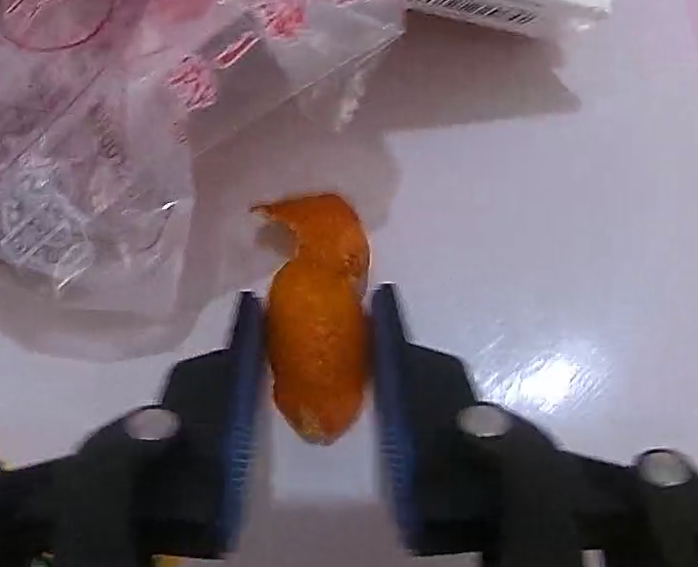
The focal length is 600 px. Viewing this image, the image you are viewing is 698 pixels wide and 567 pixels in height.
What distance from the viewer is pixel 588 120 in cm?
14.3

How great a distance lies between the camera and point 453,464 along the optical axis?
0.080 meters

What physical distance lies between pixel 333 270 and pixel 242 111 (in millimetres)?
41

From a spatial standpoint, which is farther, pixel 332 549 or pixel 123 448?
pixel 332 549

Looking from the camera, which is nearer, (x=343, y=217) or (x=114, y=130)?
(x=114, y=130)

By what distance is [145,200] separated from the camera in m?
0.108

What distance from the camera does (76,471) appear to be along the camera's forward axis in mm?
72

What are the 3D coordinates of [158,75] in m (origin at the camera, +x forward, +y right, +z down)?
(0.093, -0.032, -0.034)

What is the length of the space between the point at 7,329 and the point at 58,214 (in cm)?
6.2

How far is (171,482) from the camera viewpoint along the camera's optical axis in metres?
0.077

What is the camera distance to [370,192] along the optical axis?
0.145m

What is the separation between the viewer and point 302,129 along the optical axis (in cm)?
15.4

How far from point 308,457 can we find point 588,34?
0.439ft

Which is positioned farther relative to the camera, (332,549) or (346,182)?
(346,182)

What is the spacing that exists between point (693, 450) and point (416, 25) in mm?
134

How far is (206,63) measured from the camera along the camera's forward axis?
3.65 inches

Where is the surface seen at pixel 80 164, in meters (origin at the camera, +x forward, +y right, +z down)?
(0.098, -0.048, -0.020)

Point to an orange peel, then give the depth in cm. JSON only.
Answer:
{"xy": [319, 341], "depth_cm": 11.8}
